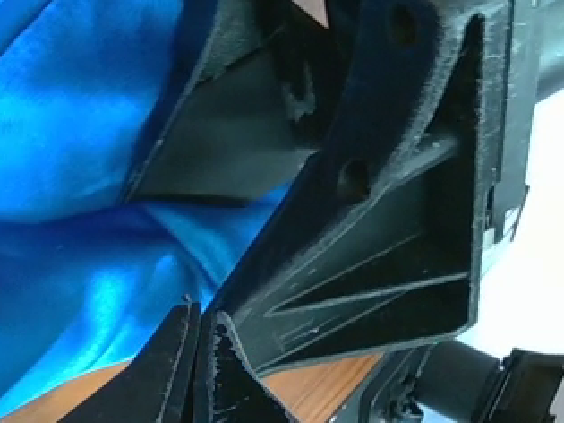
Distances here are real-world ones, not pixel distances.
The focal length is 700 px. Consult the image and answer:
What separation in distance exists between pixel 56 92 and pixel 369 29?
0.274 feet

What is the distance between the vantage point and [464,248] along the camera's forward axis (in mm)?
160

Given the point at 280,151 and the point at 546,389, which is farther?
the point at 546,389

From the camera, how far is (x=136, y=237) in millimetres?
189

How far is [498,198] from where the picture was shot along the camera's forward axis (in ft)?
0.497

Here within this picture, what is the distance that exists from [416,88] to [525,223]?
74.1cm

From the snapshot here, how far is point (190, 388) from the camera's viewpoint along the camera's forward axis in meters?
0.099

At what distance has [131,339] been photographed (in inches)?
7.19

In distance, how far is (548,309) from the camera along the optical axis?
848mm

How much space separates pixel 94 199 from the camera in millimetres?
194

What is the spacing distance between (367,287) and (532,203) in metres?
0.690

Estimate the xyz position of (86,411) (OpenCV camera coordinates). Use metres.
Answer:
(-0.025, 0.026, 0.088)

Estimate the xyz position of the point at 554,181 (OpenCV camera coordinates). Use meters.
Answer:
(0.297, -0.033, 0.781)

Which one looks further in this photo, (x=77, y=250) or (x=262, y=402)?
(x=77, y=250)

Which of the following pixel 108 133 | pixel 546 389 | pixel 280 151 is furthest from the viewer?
pixel 546 389

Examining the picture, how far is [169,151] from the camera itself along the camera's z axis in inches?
7.65

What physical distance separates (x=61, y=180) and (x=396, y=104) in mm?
96

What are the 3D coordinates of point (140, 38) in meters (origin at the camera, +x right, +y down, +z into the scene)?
(-0.039, -0.047, 0.188)

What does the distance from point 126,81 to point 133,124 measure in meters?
0.013

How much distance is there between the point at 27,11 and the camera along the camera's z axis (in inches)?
6.11

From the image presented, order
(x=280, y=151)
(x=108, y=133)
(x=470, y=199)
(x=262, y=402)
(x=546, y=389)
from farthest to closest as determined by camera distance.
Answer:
(x=546, y=389), (x=280, y=151), (x=108, y=133), (x=470, y=199), (x=262, y=402)
